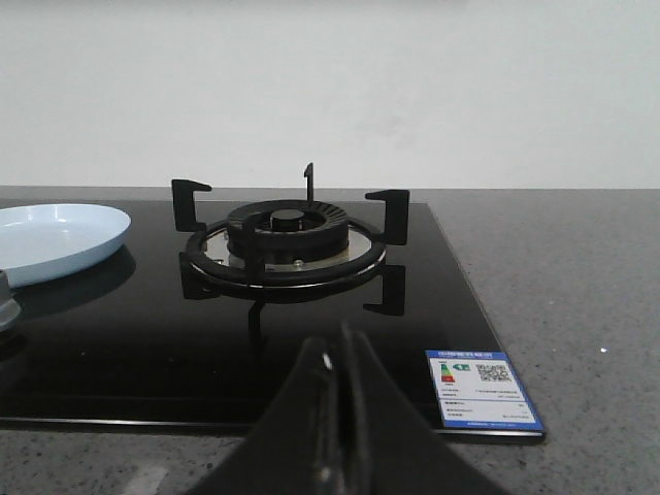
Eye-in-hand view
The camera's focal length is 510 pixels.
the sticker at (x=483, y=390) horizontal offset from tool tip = Right: 7.8 cm.
